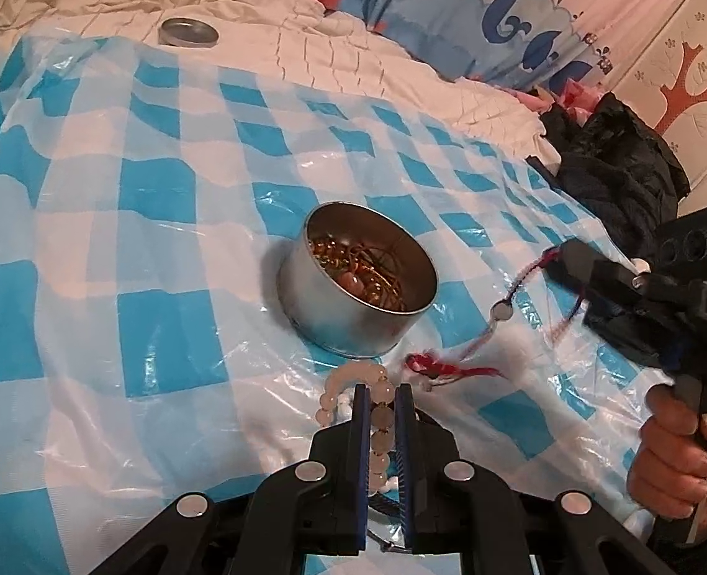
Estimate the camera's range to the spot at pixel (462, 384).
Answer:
Approx. 265 mm.
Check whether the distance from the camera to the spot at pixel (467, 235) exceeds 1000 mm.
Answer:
No.
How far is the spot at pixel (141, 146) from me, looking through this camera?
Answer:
Approx. 238 mm.
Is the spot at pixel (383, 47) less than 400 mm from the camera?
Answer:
No.
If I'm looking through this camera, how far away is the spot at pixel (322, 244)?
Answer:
Approx. 272 mm.
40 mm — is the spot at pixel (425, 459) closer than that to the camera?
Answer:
No.
